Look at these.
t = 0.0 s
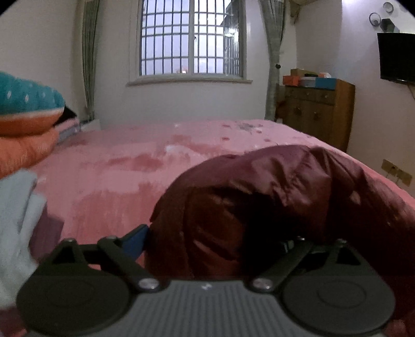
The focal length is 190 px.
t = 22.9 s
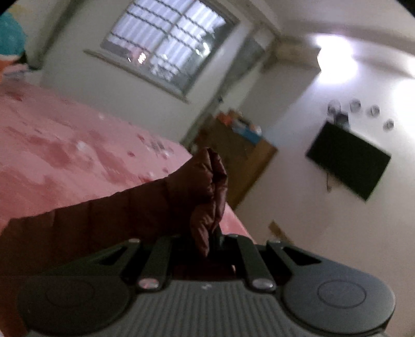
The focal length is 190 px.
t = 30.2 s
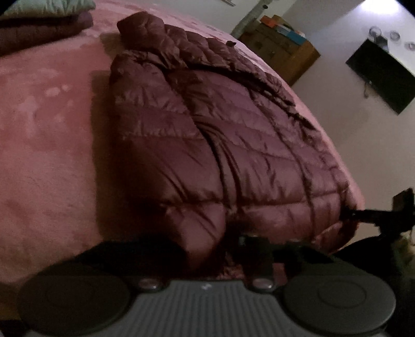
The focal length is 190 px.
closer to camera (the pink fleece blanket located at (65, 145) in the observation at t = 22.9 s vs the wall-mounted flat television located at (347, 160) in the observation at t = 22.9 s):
pink fleece blanket
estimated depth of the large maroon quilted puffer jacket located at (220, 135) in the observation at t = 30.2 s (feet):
0.6
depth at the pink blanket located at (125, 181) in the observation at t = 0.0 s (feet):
1.6
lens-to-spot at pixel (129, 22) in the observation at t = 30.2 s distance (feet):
0.8
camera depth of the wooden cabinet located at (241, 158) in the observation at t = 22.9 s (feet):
5.8
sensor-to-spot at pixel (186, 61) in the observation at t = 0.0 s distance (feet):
6.8
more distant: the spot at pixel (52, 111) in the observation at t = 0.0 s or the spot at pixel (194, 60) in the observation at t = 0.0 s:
spot at pixel (194, 60) in the observation at t = 0.0 s
